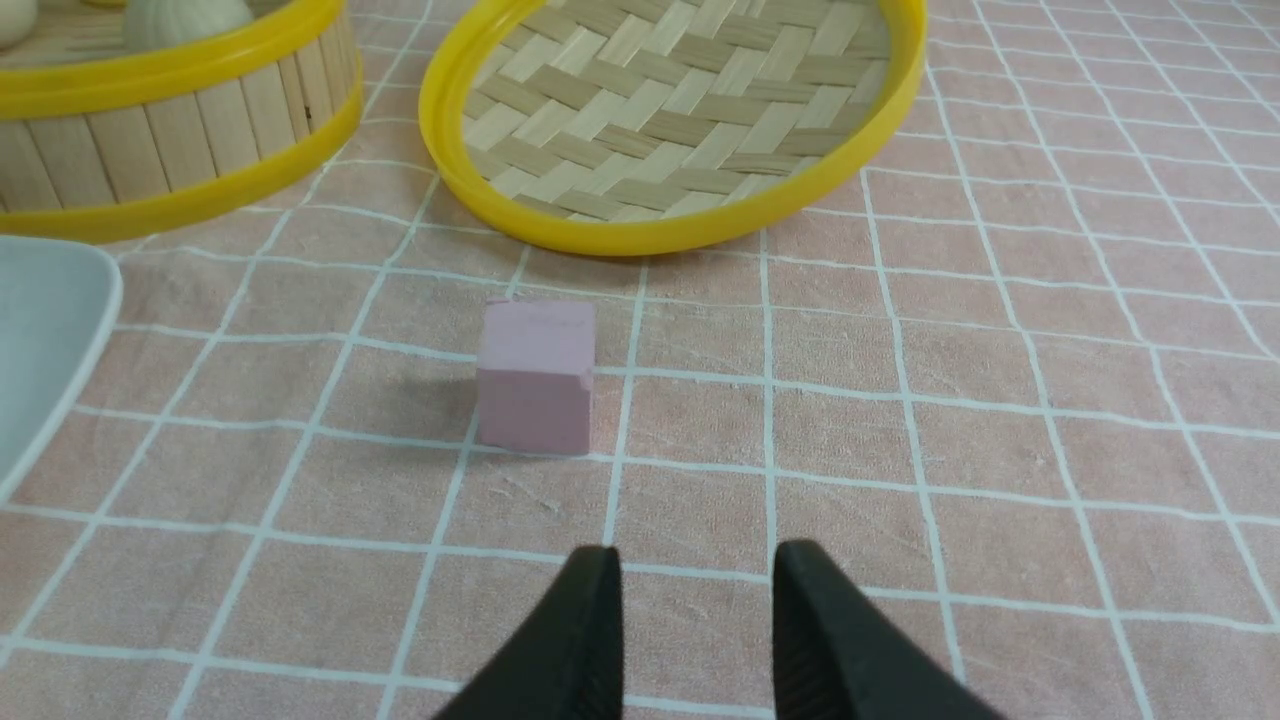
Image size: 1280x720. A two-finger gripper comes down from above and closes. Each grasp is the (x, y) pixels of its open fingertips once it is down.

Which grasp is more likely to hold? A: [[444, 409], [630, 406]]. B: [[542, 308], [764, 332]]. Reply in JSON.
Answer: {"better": "A", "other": "misses"}

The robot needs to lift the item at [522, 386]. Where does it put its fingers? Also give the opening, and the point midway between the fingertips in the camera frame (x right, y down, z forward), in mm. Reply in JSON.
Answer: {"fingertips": [[450, 396], [626, 399]], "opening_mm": 56, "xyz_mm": [-38, 7, 290]}

